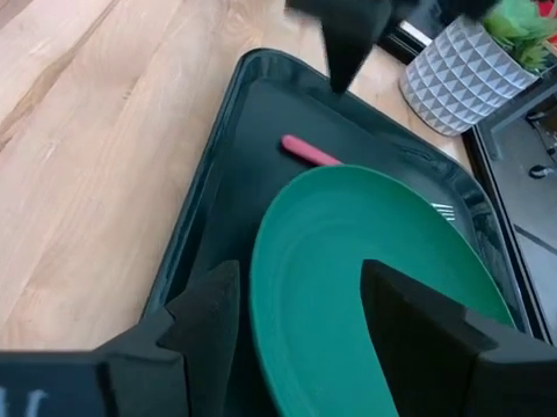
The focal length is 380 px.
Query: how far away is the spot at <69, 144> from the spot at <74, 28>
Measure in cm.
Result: 11.5 cm
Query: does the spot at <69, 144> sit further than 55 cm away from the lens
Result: No
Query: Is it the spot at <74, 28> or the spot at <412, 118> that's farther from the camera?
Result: The spot at <412, 118>
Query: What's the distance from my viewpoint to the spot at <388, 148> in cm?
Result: 44.5 cm
